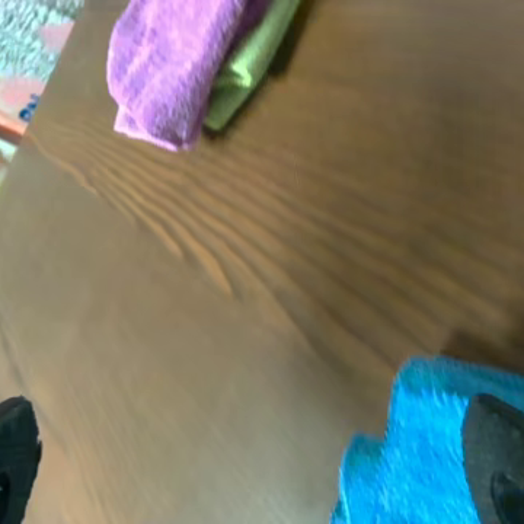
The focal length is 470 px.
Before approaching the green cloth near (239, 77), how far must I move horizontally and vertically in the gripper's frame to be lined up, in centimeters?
0.4 centimeters left, 5.1 centimeters up
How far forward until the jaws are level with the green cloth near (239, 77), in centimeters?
About 25.9 centimeters
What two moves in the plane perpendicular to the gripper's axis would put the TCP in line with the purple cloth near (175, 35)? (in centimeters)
4.8 centimeters left, 7.7 centimeters up
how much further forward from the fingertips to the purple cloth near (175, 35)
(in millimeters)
About 283 millimeters
